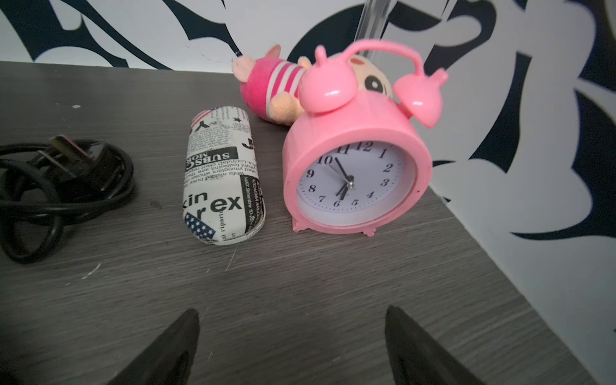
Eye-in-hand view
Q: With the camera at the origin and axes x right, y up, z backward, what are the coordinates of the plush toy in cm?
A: (-2.9, 10.9, -23.5)
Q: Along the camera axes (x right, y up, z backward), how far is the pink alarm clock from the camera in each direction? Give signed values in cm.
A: (4.1, 1.4, -15.5)
